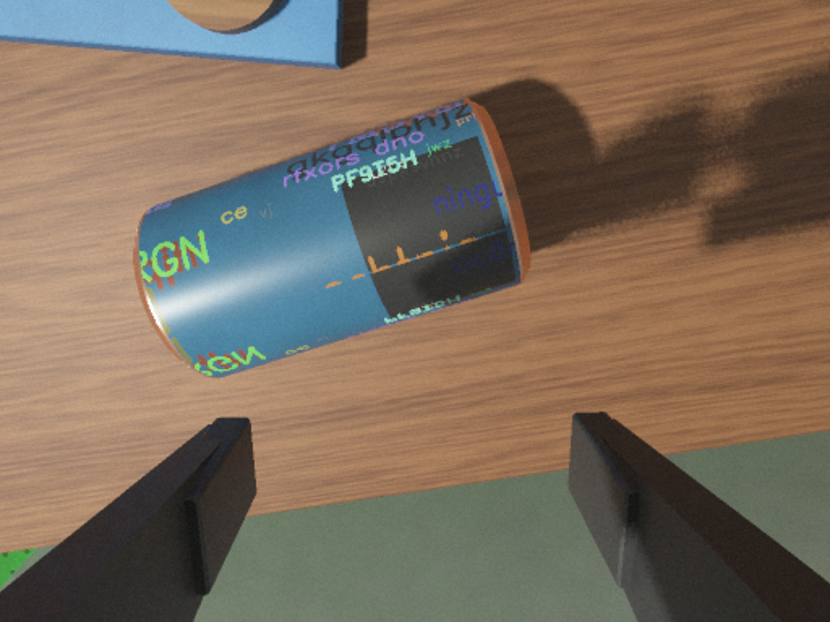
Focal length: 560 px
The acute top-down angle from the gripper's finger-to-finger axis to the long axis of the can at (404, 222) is 17 deg.
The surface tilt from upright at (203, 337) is 71 deg.
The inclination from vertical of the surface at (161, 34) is 90 deg.
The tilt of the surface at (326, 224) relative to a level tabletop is 19 deg.
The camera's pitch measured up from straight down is 17 deg.
